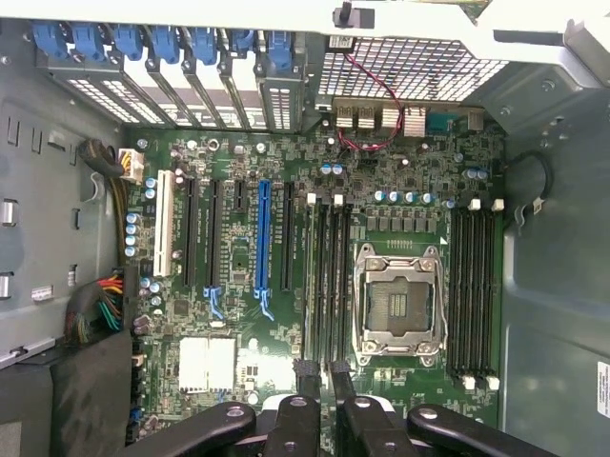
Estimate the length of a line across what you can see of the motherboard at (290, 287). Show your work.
Physical size ~ 30.4 cm
Opposite edges: (140, 293), (500, 279)
Size in the image = sqrt((500 - 140)**2 + (293 - 279)**2) = 360 px
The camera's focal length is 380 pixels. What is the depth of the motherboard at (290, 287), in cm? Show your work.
Distance = focal length * physical size / size in the image = 380 * 30.4 / 360 = 32.1 cm
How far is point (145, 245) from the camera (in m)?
0.314
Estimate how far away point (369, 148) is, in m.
0.310
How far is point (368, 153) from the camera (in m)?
0.322
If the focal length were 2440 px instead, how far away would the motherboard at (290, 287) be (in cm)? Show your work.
Distance = focal length * physical size / size in the image = 2440 * 30.4 / 360 = 206.0 cm
